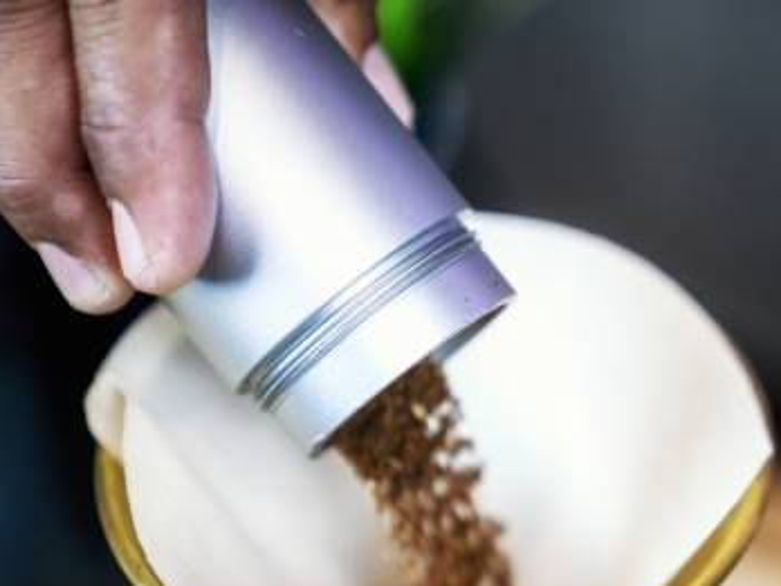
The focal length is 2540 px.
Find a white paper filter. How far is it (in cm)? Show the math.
Position in the image: (539, 423)
Edge pixels: (135, 517), (755, 403)
Size in pixels = sqrt((755 - 135)**2 + (517 - 403)**2) = 630 px
Actual size ~ 11.6 cm
Depth = focal length * actual size / size in pixels = 2540 * 11.6 / 630 = 46.8 cm
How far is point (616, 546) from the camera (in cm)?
48.3
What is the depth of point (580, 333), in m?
0.475
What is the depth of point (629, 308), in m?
0.467
